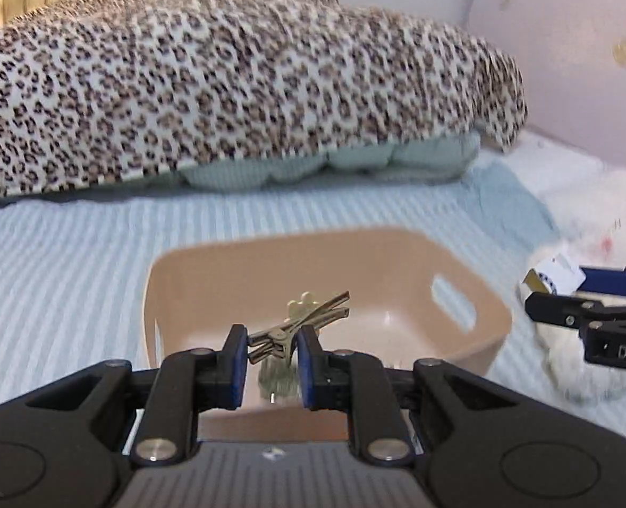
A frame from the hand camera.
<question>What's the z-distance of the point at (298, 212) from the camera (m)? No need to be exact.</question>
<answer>0.69 m</answer>
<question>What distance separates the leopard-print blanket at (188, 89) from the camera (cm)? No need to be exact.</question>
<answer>60 cm</answer>
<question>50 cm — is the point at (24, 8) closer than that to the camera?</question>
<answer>No</answer>
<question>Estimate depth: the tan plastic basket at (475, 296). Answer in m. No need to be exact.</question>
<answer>0.36 m</answer>
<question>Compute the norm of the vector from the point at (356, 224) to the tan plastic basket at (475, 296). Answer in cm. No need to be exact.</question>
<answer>33 cm</answer>
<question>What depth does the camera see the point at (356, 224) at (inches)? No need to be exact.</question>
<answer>27 in</answer>
